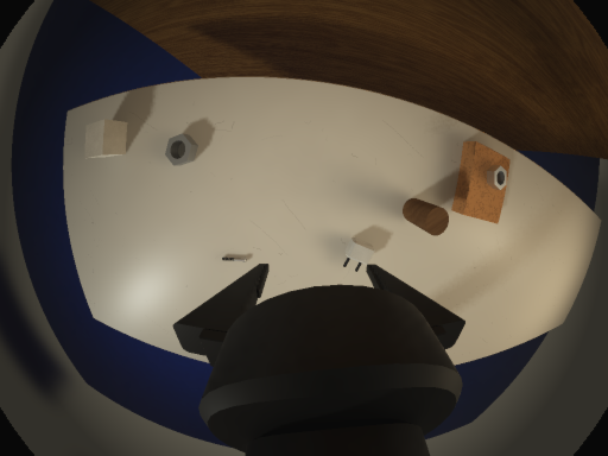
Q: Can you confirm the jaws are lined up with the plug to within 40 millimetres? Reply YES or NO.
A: NO
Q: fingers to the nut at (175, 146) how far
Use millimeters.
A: about 251 millimetres
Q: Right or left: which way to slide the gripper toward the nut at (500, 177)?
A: right
